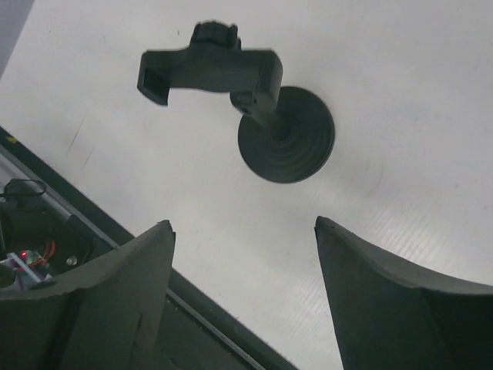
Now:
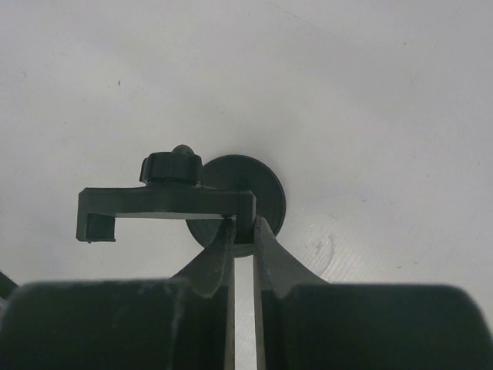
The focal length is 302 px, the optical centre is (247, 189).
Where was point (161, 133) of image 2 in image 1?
hidden
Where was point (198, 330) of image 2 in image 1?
on the gripper
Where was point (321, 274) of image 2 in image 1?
[371, 196]
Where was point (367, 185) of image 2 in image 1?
[419, 106]
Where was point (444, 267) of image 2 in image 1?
out of view
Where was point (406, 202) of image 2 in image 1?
[464, 120]
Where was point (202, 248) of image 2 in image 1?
[257, 175]
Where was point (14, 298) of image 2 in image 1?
on the gripper
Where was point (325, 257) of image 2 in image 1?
[375, 179]
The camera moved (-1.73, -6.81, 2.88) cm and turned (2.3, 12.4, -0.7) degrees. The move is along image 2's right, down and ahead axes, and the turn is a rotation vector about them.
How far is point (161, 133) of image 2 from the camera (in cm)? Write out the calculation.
Match in image 1: hidden, so can't triangulate
Depth by eye ~ 35.2 cm
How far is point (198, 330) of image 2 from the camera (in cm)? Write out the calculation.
Match in image 1: it moves with the camera, so can't triangulate
Depth by eye ~ 4.9 cm
